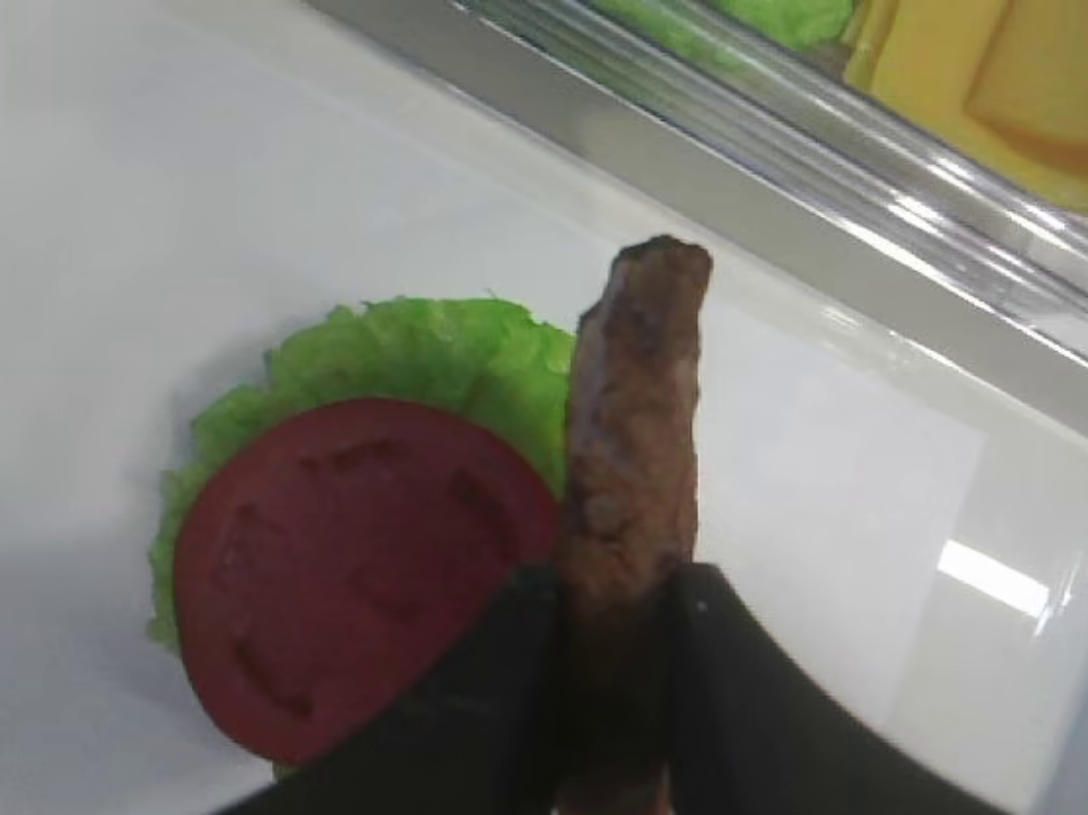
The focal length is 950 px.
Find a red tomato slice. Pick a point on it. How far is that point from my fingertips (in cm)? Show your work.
Where the fingertips would meet: at (615, 636), depth: about 12.2 cm
Red tomato slice: at (353, 539), depth: about 20.6 cm
Ahead = object depth - fingertip depth = 20.6 - 12.2 = 8.4 cm
Right of the fingertips: about -5.7 cm
Down from the fingertips: about -0.4 cm
Total distance = sqrt(ahead^2 + right^2 + down^2) = sqrt(8.4^2 + (-5.7)^2 + (-0.4)^2) = 10.2 cm
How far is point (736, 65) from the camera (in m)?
0.202
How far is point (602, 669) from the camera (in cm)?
11.2
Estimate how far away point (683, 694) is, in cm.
10.1
